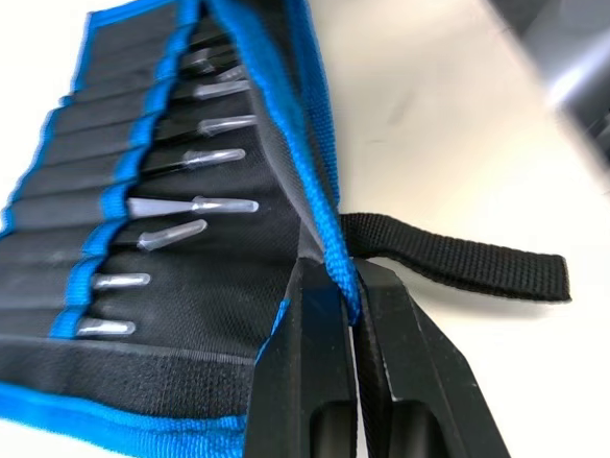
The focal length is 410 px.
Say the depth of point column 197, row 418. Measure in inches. approx. 4.4 inches
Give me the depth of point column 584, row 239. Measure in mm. approx. 106 millimeters
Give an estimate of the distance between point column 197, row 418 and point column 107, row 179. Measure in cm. approx. 10.7 centimeters
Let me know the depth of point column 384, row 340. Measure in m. approx. 0.065 meters
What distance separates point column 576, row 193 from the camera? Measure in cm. approx. 11.3 centimeters
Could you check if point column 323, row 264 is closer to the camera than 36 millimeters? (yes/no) no
